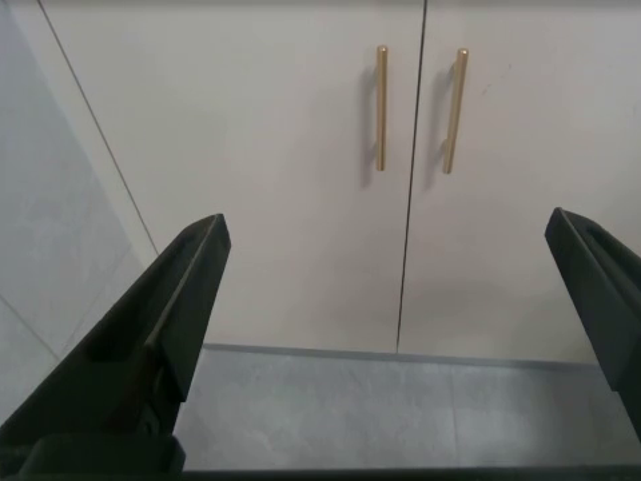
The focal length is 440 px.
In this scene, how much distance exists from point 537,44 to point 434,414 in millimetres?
700

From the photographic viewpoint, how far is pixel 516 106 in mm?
459

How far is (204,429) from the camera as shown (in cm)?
87.0

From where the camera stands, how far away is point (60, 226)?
564 millimetres

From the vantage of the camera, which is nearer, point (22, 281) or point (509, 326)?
point (22, 281)

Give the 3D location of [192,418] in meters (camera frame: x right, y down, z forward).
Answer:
(-0.256, 0.358, 0.887)

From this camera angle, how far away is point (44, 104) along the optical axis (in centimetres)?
52.9

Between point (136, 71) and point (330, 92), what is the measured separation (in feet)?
0.701

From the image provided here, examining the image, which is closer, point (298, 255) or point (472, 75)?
point (472, 75)

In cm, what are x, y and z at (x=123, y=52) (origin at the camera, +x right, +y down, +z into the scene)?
(-20.9, -20.0, 47.9)

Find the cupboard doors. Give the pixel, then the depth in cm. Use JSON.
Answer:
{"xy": [414, 159], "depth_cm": 52.4}

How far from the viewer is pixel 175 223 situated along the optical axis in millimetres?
652

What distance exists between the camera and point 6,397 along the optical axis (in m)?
0.499

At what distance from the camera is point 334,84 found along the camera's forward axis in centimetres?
47.1

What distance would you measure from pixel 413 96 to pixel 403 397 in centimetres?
63.9

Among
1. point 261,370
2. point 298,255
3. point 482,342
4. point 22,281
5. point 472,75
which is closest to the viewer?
point 472,75

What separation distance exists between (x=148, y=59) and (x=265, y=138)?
146 millimetres

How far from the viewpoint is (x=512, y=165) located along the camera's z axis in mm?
513
